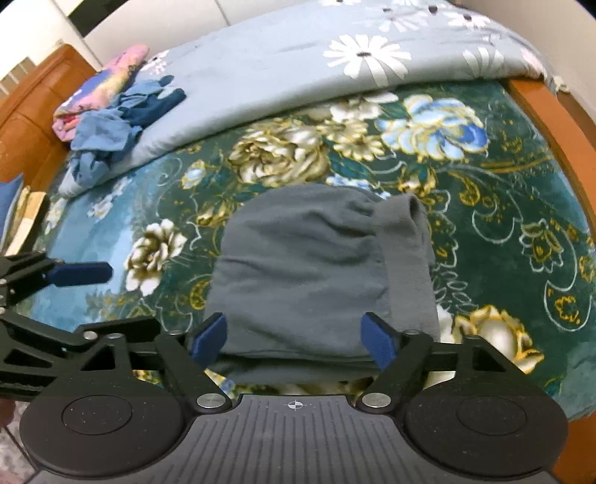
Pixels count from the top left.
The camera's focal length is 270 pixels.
1. Distance of the spot at pixel (443, 349) from the lens?
7.9 centimeters
2. From this vantage point, how far off is the spot at pixel (358, 334)?
21.7 centimeters
3. The spot at pixel (511, 350) from the spot at pixel (358, 334), distance?
19.3 centimeters
4. What's the range from the camera to the spot at pixel (512, 185)?
29.9 centimeters
5. Along the viewing direction, how far away is the spot at pixel (175, 177)?
57.2 centimeters
6. What is the depth value of the spot at pixel (305, 25)?
68.6 centimeters
7. ok so the spot at pixel (86, 242) and the spot at pixel (511, 350), which one is further away from the camera in this shot
the spot at pixel (86, 242)
8. Based on this photo, what's the distance between the spot at pixel (512, 185) and the spot at pixel (305, 25)?
81.3 centimeters
